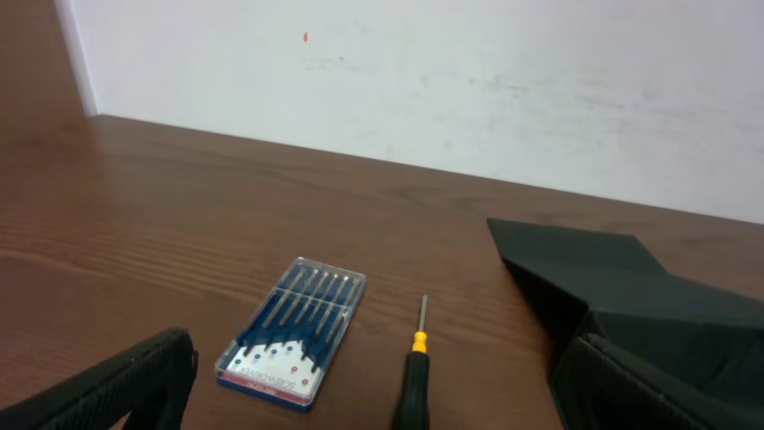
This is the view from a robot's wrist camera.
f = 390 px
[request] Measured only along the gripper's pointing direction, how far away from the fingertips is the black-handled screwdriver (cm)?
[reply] 10.2 centimeters
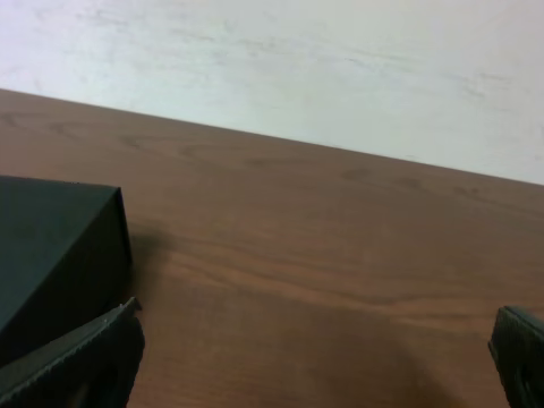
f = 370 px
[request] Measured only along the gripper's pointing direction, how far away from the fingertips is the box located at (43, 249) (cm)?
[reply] 11.8 centimeters
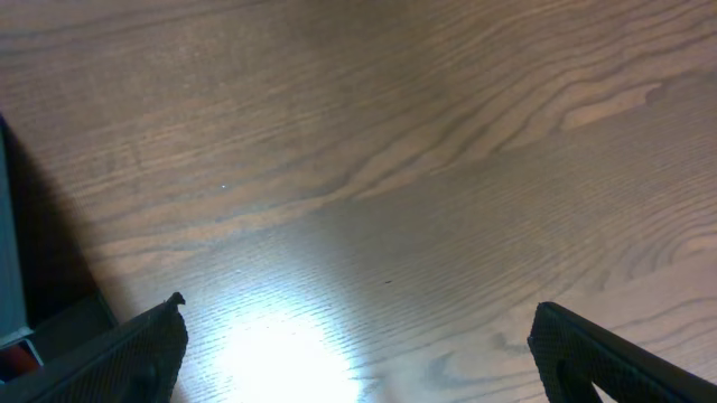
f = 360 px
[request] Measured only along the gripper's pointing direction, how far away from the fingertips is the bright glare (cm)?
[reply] 17.9 centimeters
